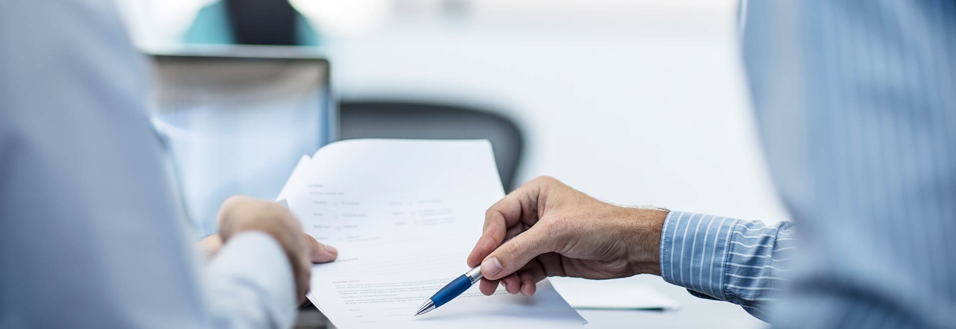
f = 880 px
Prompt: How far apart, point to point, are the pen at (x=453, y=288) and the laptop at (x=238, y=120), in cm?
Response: 40.7 centimetres

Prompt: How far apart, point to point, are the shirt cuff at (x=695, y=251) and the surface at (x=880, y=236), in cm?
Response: 35.5 centimetres

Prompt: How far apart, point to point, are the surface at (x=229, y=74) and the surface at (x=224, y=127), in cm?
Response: 7.2 centimetres

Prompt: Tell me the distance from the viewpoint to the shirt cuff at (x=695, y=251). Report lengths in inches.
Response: 33.9 inches

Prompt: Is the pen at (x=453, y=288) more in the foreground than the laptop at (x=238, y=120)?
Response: Yes

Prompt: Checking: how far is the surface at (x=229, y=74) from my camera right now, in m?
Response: 1.068 metres

